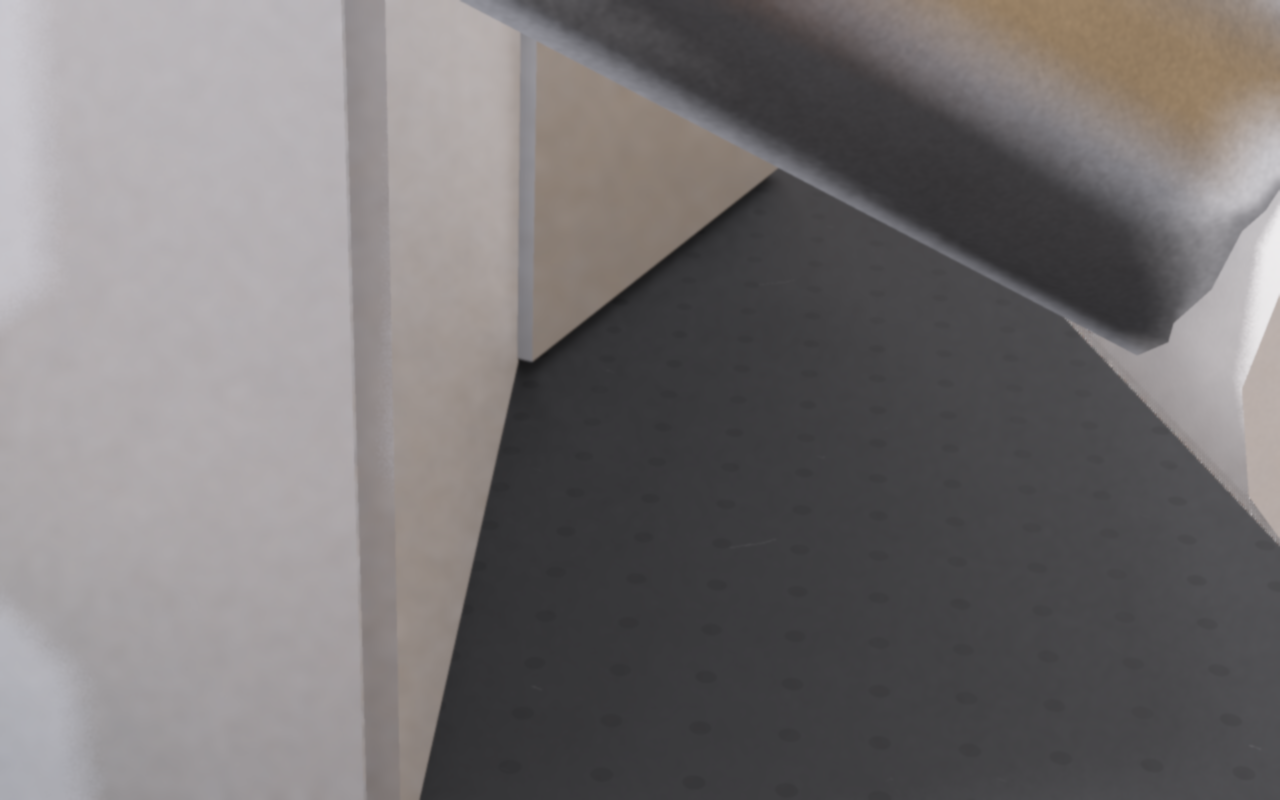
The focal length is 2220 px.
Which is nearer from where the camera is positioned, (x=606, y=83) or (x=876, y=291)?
(x=606, y=83)

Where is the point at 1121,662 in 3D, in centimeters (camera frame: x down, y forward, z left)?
(7.2, 61.3, -13.3)

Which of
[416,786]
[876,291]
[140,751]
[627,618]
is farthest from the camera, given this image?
[876,291]

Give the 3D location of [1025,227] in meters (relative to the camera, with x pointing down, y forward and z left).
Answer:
(-0.023, 0.299, -0.052)

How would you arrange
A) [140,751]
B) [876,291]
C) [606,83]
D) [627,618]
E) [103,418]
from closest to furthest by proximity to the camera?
[103,418] < [140,751] < [627,618] < [606,83] < [876,291]

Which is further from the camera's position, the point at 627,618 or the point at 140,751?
the point at 627,618

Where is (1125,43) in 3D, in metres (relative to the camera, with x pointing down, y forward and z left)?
(-0.046, 0.284, -0.062)

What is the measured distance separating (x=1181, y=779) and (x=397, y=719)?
0.20 m

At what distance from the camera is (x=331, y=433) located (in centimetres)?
46.4

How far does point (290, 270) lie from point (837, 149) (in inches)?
7.30

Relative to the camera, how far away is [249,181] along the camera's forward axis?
439 mm

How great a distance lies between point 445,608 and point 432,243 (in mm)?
114

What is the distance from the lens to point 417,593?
523 millimetres

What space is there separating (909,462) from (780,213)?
0.670 ft

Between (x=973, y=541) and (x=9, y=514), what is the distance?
0.30 meters

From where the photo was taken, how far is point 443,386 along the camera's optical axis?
21.72 inches

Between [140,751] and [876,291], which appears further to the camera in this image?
[876,291]

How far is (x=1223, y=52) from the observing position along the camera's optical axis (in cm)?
29.1

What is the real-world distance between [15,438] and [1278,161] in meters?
0.28

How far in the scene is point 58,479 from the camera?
1.552 feet

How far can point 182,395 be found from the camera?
462 millimetres

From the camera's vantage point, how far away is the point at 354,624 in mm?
486

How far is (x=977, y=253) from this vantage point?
30.9cm
